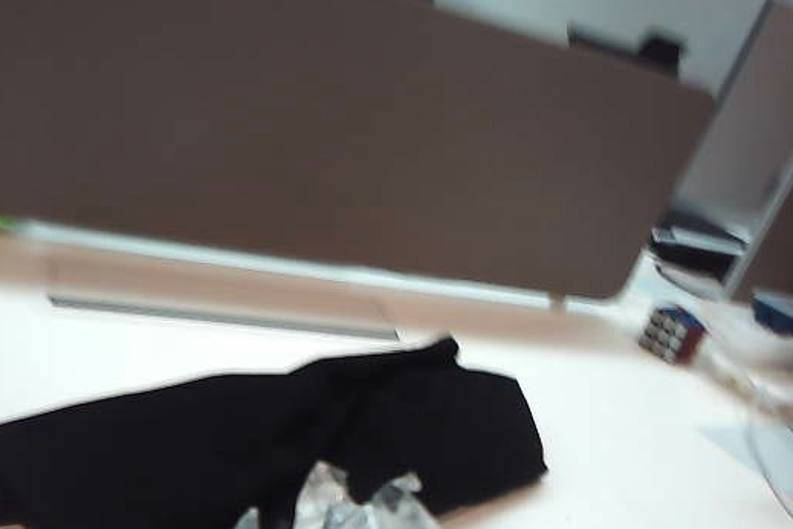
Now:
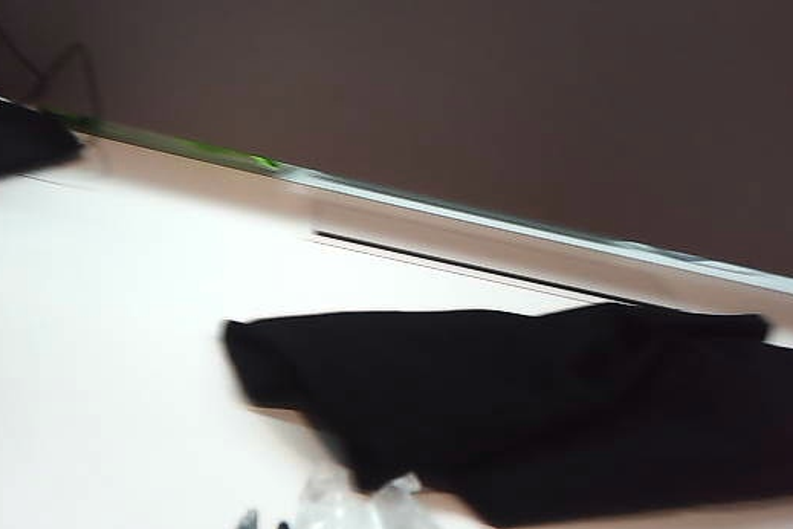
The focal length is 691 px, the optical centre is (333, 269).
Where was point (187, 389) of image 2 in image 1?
out of view
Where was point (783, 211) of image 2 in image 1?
[474, 237]
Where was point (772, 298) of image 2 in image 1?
[472, 308]
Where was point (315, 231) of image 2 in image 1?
[51, 299]
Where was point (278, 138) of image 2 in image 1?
[7, 197]
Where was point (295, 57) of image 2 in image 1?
[16, 118]
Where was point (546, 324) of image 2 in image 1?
[267, 385]
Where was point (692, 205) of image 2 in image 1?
[404, 237]
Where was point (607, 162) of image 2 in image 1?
[331, 205]
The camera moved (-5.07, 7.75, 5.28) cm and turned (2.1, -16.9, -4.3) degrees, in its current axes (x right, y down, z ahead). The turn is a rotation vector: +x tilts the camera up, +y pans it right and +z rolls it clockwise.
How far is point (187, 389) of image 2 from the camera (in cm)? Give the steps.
In image 1: out of view, so can't triangulate
Depth ≈ 39.7 cm
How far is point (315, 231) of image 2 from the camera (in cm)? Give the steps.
In image 1: (51, 299)
Lens distortion: small
With the camera's turn undone = (51, 299) rotated by (-2.1, 16.9, 4.3) degrees = (266, 309)
Disparity in y = 309 - 231 = 78 px
Pixels from centre = 309 - 269 = 40 px
Depth = (focal length × move down - pixels from centre × move ahead) / disparity = (691 × 7.75 - 40 × 5.28) / 78 = (5355.25 - 211.2) / 78 = 5144.05 / 78 = 65.9 cm
